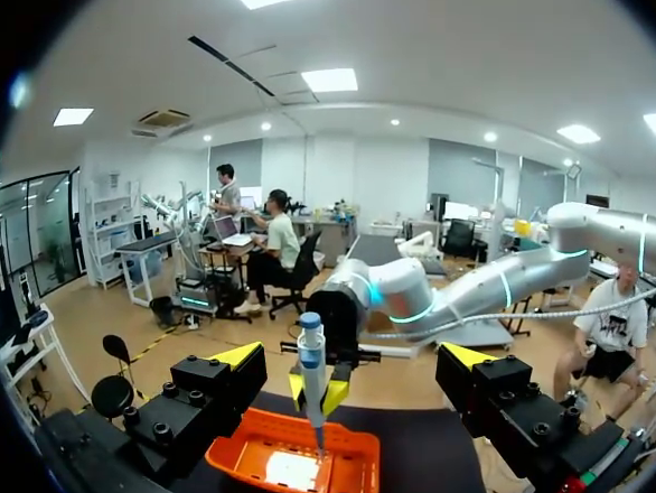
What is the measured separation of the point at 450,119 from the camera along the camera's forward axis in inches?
118.16

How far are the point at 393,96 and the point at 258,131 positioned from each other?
2.840 m

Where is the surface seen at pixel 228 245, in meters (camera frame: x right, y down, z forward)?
(-0.949, -0.013, 2.138)

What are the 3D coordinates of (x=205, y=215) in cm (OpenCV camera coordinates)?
(-155.7, -40.1, 271.4)

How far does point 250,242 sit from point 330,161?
3.125 meters

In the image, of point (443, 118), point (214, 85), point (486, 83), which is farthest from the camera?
point (443, 118)

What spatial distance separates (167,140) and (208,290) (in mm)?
3492

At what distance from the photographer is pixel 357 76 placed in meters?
2.243

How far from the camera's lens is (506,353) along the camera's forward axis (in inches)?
59.72

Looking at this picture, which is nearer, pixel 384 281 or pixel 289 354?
pixel 384 281

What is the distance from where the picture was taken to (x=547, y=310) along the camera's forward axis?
2077 millimetres

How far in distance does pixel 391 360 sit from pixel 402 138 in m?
4.432

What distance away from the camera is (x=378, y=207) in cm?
492.2

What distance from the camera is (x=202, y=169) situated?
5412 mm

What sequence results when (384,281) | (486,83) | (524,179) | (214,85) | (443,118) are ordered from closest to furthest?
(384,281)
(486,83)
(214,85)
(443,118)
(524,179)

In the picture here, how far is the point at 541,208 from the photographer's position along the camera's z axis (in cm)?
407.2

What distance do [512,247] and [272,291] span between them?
3795mm

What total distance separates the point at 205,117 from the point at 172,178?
1.995 m

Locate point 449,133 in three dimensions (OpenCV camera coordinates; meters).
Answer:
(2.287, -2.226, 3.798)

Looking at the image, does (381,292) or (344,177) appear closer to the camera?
(381,292)

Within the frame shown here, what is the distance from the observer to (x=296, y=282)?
7.009 feet

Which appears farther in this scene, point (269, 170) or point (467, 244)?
point (269, 170)

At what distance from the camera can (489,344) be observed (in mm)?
1563
